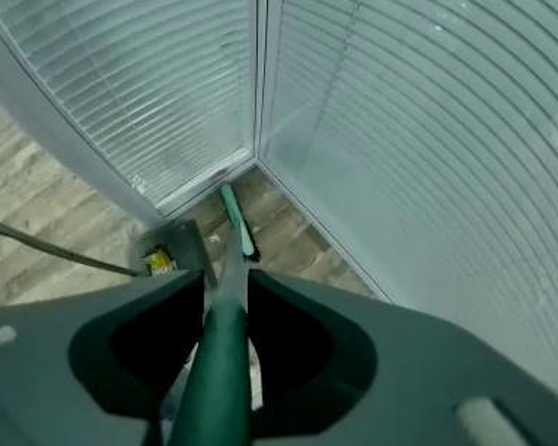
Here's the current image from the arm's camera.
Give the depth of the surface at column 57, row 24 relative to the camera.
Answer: about 10.9 cm
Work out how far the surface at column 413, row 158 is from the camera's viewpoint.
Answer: about 35.6 cm
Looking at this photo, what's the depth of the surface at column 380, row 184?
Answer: about 46.2 cm
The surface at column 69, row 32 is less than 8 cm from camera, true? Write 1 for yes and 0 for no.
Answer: 0
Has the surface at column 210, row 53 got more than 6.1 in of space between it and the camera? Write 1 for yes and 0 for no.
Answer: 1
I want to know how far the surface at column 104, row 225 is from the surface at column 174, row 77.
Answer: about 63.7 cm
